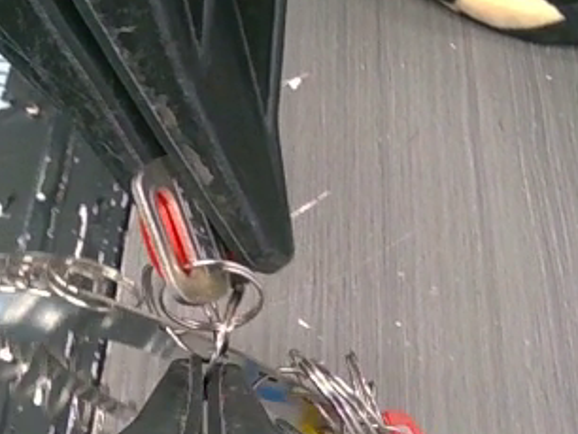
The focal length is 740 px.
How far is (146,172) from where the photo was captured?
0.402 feet

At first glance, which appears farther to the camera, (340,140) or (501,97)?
(501,97)

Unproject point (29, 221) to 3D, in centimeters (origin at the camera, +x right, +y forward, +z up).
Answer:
(-16.6, 46.3, -0.3)

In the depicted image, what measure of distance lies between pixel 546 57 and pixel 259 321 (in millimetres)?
311

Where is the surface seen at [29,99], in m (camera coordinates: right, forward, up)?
(-0.182, 0.515, 0.083)

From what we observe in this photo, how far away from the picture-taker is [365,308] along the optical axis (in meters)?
0.459

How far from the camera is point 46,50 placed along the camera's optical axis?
0.118 metres

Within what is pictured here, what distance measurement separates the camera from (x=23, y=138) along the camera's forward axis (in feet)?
1.629

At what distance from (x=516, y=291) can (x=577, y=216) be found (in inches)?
2.99

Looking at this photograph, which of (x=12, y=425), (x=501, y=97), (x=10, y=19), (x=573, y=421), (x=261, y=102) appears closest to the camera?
(x=10, y=19)

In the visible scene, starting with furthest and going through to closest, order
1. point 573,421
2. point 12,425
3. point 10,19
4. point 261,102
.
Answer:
point 573,421, point 12,425, point 261,102, point 10,19

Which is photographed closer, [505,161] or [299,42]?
[505,161]

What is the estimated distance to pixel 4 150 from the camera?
1.608 ft

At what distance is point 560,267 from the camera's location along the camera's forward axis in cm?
49.0

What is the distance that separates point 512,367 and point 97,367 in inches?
9.70

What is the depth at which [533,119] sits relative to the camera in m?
0.554

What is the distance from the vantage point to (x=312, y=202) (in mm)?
497

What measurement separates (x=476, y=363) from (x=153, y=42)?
0.376 metres

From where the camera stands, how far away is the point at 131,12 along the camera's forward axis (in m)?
0.112

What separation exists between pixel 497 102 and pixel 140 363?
0.318 meters

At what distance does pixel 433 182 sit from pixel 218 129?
408 mm

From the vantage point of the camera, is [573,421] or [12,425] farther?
[573,421]

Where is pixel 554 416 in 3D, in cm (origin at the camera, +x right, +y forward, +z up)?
(15.3, 43.5, -11.6)
